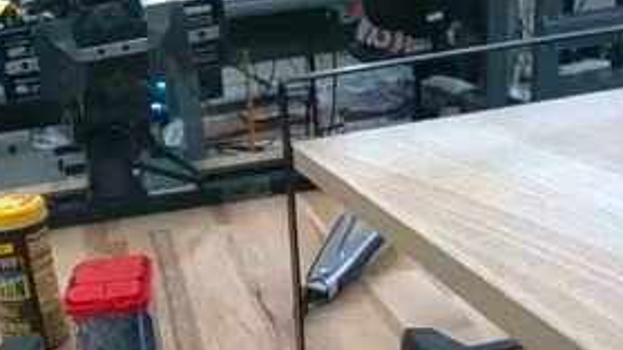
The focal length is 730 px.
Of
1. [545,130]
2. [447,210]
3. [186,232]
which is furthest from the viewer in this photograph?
[186,232]

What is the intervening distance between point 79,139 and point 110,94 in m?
0.069

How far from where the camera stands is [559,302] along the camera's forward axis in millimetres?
209

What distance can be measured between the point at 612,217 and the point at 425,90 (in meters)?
3.008

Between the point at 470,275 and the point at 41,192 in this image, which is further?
the point at 41,192

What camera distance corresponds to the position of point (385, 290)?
54.2 cm

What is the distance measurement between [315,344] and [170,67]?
0.238 m

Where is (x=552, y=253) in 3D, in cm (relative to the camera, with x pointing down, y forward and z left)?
(2.4, 23.8, -7.1)

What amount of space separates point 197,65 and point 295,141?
229mm

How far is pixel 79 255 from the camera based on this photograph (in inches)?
24.92

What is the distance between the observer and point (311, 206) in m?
0.717

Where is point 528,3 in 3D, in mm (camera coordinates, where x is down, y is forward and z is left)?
(-635, 3005, -783)

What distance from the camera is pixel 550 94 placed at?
309.2 centimetres

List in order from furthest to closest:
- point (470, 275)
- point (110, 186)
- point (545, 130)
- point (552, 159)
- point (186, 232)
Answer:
point (110, 186), point (186, 232), point (545, 130), point (552, 159), point (470, 275)

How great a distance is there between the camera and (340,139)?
1.245ft

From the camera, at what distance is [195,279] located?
0.574 metres

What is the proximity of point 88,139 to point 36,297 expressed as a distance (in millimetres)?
283

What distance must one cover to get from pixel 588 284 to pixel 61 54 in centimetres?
42.6

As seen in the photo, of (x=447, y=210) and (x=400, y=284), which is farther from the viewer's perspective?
(x=400, y=284)

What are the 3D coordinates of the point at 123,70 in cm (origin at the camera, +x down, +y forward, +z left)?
(-8.6, 58.4, 15.3)

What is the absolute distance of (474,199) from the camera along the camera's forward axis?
0.286 m

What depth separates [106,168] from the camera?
28.57 inches
